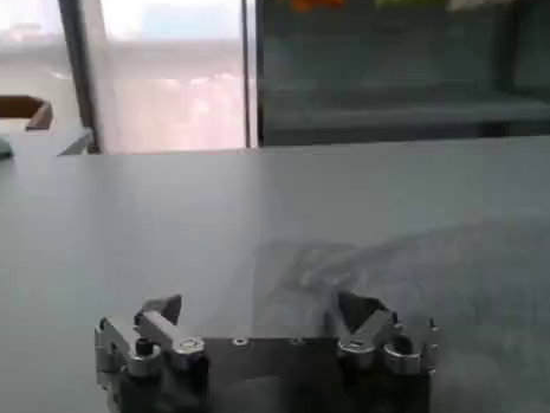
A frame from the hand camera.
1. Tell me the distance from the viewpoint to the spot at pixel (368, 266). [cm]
Somewhere near 31.2 centimeters.
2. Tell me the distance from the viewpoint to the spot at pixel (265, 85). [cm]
Somewhere near 146.2 centimeters.
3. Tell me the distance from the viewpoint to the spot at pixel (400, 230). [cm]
Somewhere near 36.8 centimeters.
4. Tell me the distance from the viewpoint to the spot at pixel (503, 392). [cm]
Somewhere near 20.7 centimeters.
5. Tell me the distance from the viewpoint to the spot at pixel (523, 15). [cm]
Somewhere near 140.4 centimeters.
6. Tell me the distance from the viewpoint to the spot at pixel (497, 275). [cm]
Somewhere near 30.2 centimeters.
